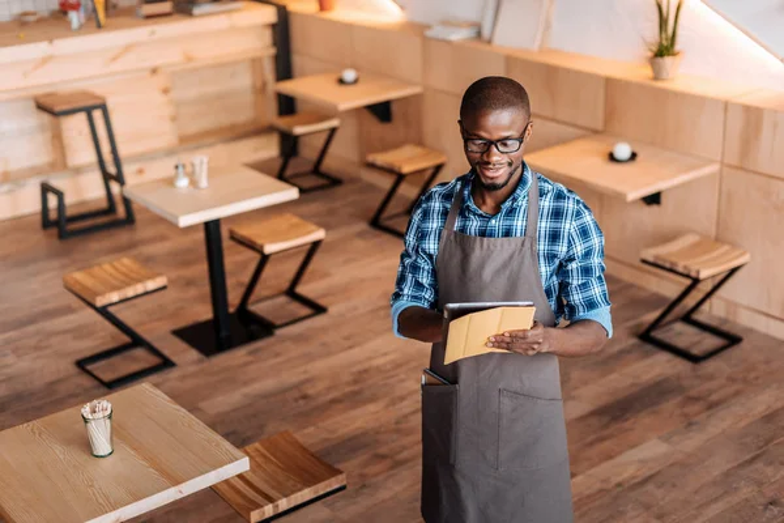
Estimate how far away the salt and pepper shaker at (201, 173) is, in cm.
485.9
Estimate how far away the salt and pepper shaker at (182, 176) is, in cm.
487.5
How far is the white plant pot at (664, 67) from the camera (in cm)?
505.9
